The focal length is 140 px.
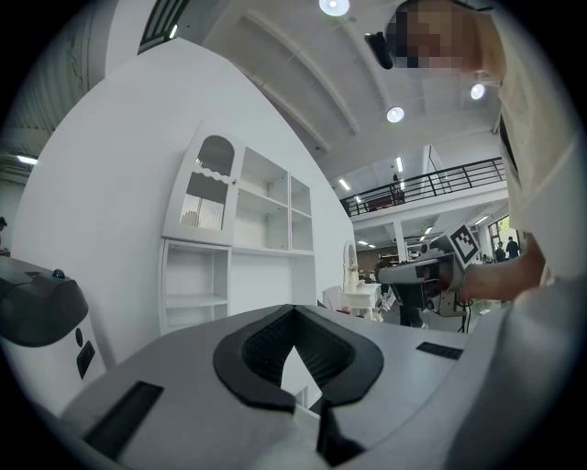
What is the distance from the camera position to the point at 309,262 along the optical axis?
115.8 centimetres

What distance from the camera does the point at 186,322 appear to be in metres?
0.56

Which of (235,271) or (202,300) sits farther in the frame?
(235,271)

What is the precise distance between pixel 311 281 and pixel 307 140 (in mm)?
5462

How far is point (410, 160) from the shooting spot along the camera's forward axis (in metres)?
4.09

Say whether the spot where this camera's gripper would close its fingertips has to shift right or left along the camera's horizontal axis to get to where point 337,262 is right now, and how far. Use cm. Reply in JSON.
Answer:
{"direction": "right", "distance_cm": 64.6}

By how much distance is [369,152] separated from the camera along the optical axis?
4.43 meters

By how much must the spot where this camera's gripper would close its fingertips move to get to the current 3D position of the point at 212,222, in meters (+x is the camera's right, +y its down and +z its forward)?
(-0.367, -0.110, 0.451)

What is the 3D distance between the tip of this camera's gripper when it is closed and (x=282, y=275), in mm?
1092

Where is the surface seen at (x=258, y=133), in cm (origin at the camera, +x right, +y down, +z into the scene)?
(-36.5, -105.7, 122.4)

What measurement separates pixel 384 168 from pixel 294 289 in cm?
585.1

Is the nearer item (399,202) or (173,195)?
(173,195)

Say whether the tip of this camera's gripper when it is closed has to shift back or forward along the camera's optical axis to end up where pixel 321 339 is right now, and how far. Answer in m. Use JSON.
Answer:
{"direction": "back", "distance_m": 0.041}

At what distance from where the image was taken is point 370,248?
6.04 metres

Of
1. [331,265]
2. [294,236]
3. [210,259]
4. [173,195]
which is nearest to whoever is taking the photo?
[173,195]

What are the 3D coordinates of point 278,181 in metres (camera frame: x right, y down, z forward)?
(-0.127, -0.457, 1.121)

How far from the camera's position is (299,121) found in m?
4.07

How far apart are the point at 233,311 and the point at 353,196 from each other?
5.35 m

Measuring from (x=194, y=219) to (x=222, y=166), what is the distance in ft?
1.05

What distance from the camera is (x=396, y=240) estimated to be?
12.138 ft

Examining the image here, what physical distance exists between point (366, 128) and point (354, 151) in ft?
3.37

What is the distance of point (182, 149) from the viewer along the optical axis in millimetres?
662

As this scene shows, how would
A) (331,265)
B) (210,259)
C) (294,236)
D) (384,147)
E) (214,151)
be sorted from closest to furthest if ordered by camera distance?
1. (214,151)
2. (210,259)
3. (294,236)
4. (331,265)
5. (384,147)

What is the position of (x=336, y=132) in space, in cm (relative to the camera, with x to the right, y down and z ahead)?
(162.7, -391.9, 444.5)

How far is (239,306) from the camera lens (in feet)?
2.71

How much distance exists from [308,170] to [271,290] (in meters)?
1.66
